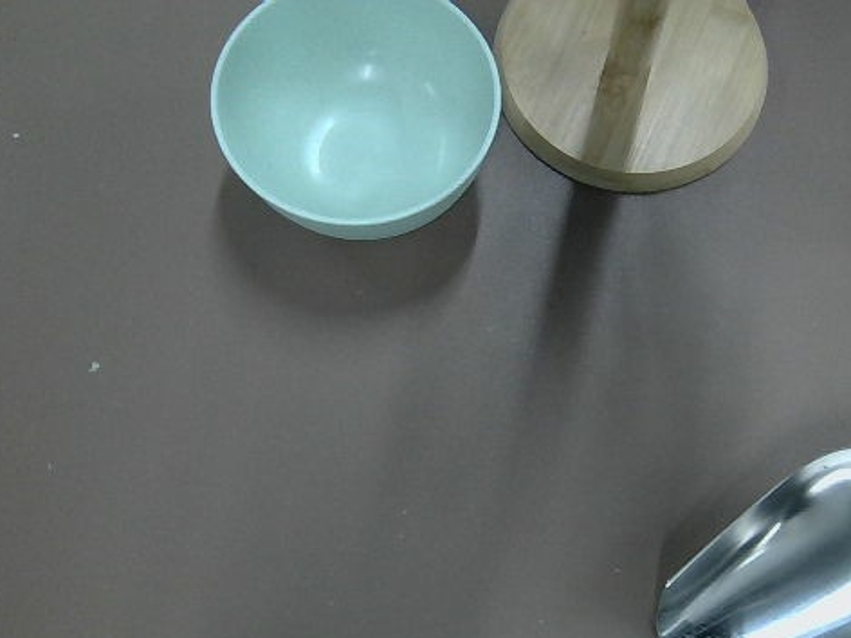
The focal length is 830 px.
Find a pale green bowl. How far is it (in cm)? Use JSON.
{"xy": [356, 107], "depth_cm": 43.6}
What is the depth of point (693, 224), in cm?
44.2
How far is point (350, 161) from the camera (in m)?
0.432
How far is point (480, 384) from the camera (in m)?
0.417
